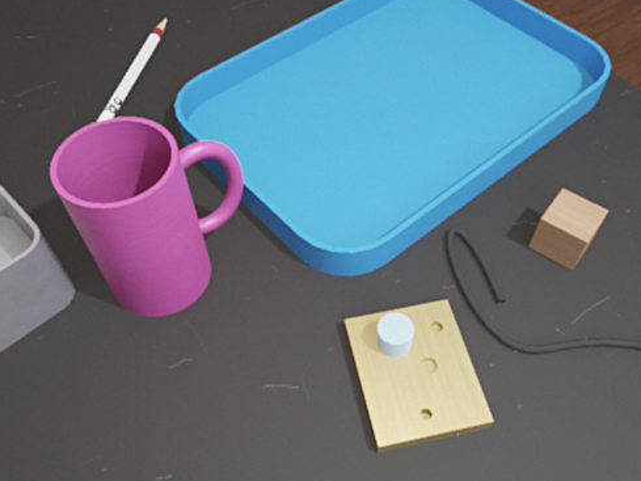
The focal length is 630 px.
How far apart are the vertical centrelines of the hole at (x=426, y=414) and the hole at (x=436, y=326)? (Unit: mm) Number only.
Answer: 58
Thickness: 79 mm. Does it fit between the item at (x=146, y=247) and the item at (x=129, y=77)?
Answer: yes
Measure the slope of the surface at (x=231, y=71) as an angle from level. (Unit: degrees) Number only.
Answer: 89
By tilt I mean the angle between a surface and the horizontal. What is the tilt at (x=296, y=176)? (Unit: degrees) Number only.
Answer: 0
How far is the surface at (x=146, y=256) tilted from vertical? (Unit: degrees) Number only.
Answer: 0
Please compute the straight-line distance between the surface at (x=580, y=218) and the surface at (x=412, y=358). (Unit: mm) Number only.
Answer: 147
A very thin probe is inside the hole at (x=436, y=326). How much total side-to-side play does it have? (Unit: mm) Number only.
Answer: 8
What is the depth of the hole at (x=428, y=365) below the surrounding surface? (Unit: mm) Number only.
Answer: 4
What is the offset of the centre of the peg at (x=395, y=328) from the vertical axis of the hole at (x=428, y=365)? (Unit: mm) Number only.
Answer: 26
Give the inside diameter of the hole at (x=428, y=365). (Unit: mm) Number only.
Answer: 11
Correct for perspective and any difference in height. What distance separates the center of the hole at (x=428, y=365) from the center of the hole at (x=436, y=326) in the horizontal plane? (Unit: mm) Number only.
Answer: 27
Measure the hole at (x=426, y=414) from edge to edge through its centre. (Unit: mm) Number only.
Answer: 7
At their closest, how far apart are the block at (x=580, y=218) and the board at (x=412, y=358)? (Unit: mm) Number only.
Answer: 79
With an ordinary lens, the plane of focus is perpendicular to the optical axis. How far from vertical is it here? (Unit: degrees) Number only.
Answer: 53
